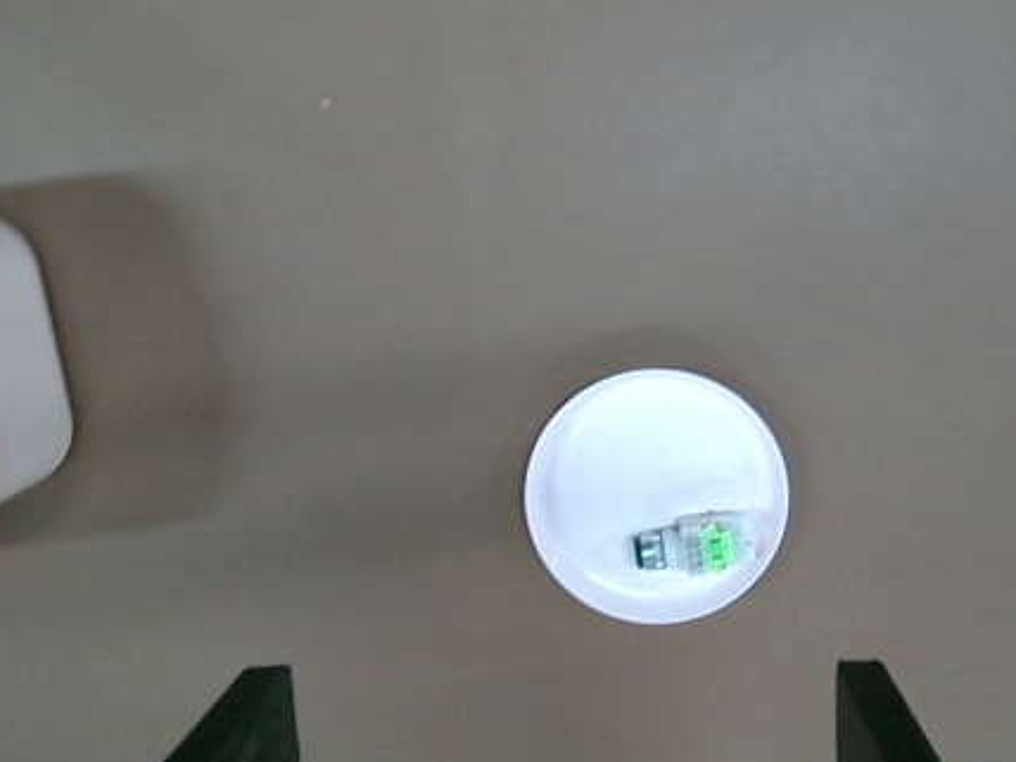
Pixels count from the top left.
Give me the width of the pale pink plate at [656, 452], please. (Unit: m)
approx. 0.185 meters
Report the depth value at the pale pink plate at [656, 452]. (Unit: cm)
approx. 65.1 centimeters
